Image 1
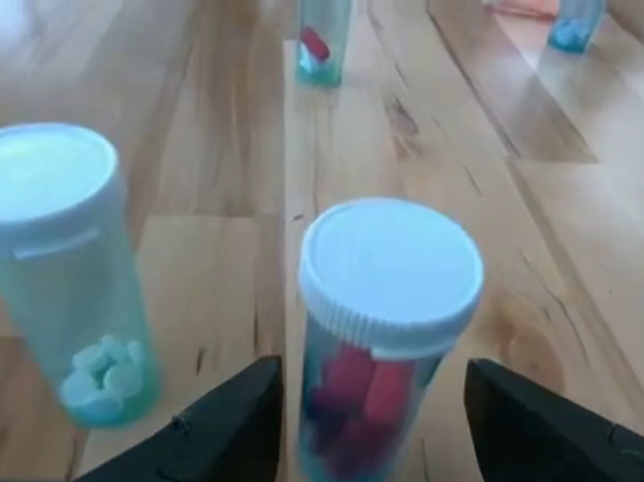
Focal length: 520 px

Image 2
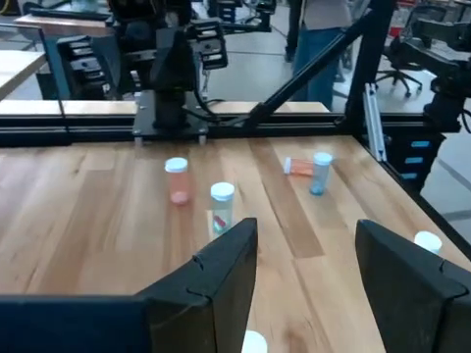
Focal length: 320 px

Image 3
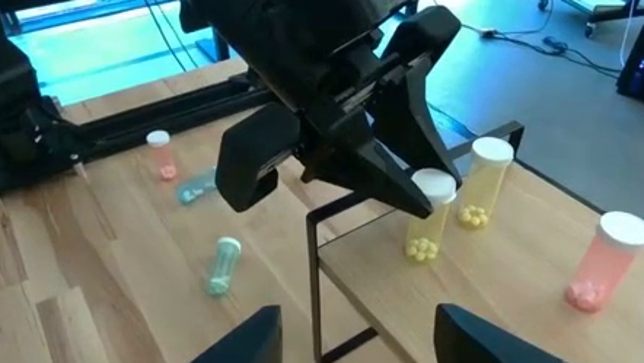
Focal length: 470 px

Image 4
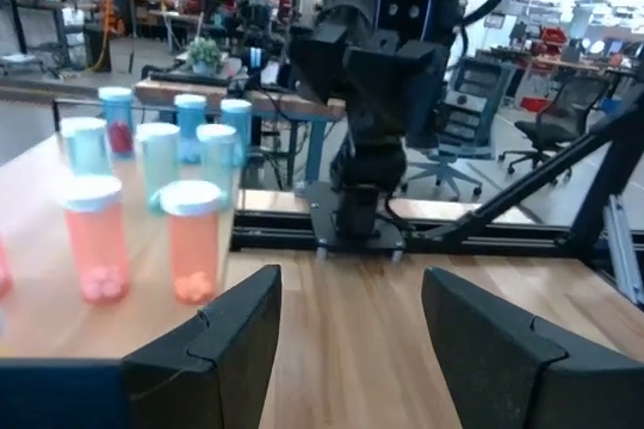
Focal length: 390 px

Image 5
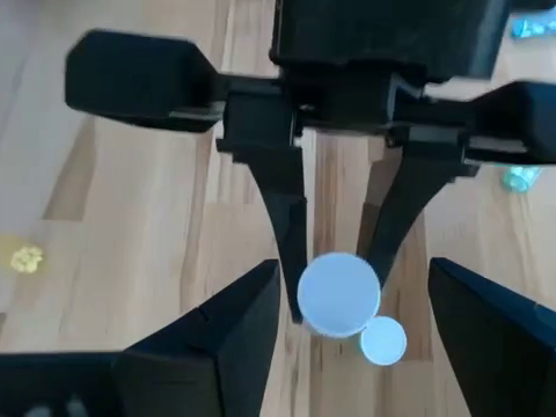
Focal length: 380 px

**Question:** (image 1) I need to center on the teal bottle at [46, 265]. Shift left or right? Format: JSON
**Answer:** {"value": "left"}

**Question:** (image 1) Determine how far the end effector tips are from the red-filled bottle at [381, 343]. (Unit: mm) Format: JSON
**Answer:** {"value_mm": 43}

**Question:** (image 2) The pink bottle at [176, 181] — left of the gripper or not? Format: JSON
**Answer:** {"value": true}

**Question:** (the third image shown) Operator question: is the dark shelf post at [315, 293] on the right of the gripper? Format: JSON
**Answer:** {"value": false}

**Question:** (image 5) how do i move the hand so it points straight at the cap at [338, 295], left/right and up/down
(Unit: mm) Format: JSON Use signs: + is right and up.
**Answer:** {"right_mm": -6, "up_mm": -11}

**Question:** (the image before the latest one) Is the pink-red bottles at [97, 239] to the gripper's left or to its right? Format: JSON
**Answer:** {"value": "left"}

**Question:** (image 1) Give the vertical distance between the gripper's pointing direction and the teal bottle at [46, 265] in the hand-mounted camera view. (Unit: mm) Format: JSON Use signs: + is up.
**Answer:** {"up_mm": 33}

